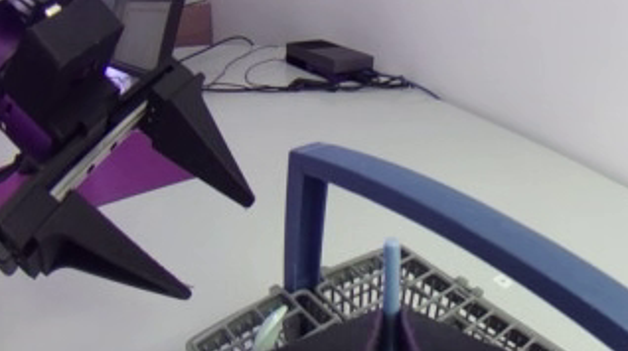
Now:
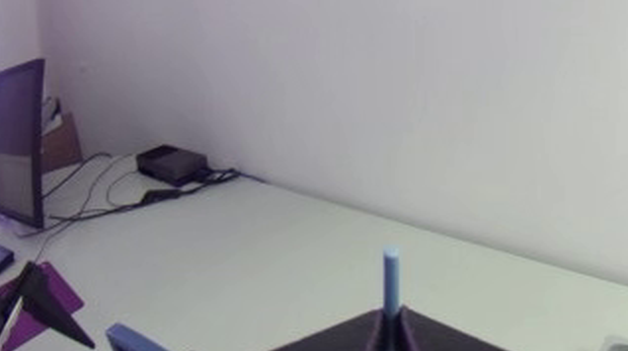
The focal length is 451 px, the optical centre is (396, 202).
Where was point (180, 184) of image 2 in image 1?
[337, 80]
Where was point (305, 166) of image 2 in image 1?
[495, 89]
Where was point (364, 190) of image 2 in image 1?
[565, 130]
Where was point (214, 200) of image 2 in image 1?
[375, 103]
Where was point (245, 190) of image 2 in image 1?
[413, 101]
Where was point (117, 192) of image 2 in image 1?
[258, 73]
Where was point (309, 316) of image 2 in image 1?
hidden
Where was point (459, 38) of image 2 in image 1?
out of view
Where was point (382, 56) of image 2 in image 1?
out of view
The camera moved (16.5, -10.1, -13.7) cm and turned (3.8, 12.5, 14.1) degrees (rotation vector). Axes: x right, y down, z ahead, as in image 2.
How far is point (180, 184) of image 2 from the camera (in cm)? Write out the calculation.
In image 1: (337, 80)
Lens distortion: too large to triangulate
Depth by eye ≈ 109.6 cm
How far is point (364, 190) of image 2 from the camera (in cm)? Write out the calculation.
In image 1: (565, 130)
Lens distortion: too large to triangulate
Depth by eye ≈ 94.8 cm
